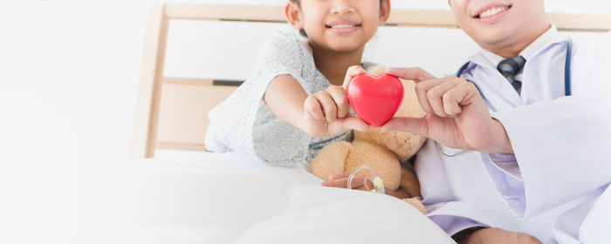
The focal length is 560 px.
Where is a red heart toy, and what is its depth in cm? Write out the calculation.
Pixel: (375, 97)
Edge pixels: (347, 94), (401, 99)
Size in the image = sqrt((401 - 347)^2 + (99 - 94)^2) = 54 px
True size: about 7.2 cm
Depth = focal length * true size / size in the image = 560 * 7.2 / 54 = 74.7 cm
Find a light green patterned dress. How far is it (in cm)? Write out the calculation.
Pixel: (257, 117)
Edge pixels: (247, 153), (301, 37)
Size in the image = sqrt((301 - 247)^2 + (153 - 37)^2) = 128 px
True size: about 25.5 cm
Depth = focal length * true size / size in the image = 560 * 25.5 / 128 = 111.6 cm
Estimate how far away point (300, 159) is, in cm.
111.1
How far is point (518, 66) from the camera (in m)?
1.085
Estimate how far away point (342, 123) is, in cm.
78.8
